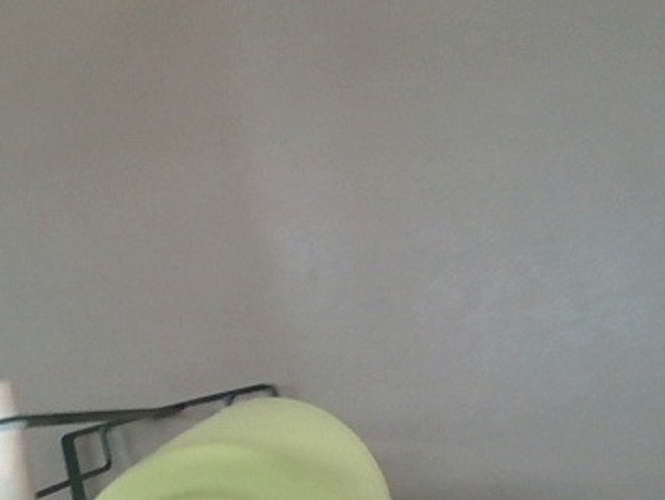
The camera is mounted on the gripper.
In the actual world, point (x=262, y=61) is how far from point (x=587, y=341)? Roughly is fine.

roughly 24 centimeters

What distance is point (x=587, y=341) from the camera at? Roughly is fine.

I'd estimate 39 centimeters.

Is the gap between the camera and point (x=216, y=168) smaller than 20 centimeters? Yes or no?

No

